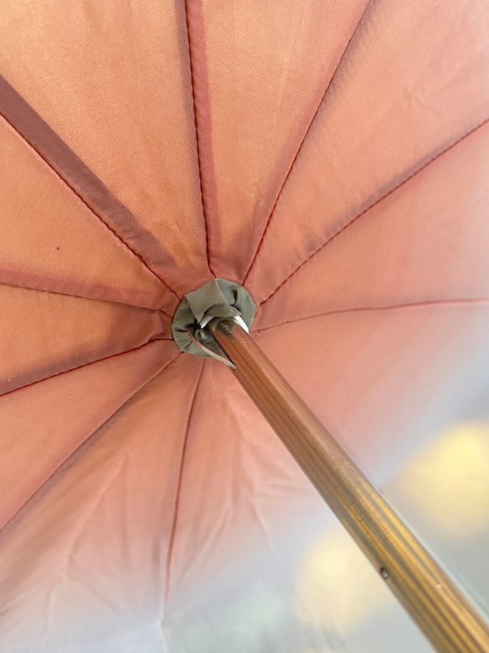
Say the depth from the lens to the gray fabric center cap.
Approximately 400 mm

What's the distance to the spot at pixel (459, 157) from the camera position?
Approximately 410 mm

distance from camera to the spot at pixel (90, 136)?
Approximately 350 mm

